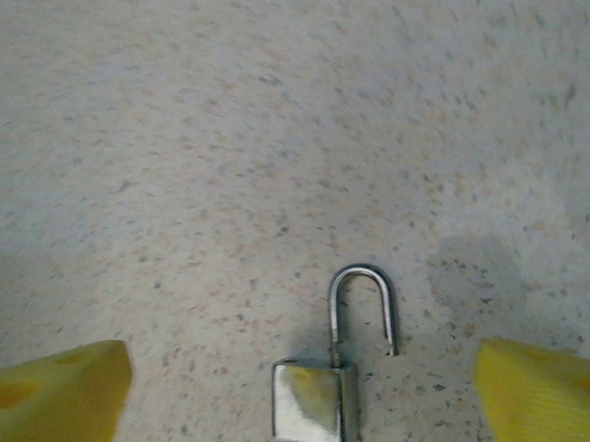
**Question:** Tell me the depth offset from the padlock at column 313, row 403 to the spot at pixel column 234, row 28. Use centimeters. Tell me briefly.
**Answer:** Around 5.7 cm deeper.

**Question:** Please report the distance between the lens and the spot at pixel column 560, row 215. Use centimeters. Tell me briefly.
**Answer:** Roughly 11.5 cm from the viewpoint.

**Question:** Which one is more in the foreground, the spot at pixel column 453, row 372 or the spot at pixel column 189, row 174? Tell me briefly.
**Answer:** the spot at pixel column 453, row 372

**Question:** How far does the camera sit from the spot at pixel column 481, row 121, in centimeters? Tell me briefly.
**Answer:** Estimated at 12.8 cm.

**Question:** What's the camera's distance to the spot at pixel column 359, row 31, in centimeters? Answer in a sentence.
**Answer:** I'd estimate 15.3 cm.

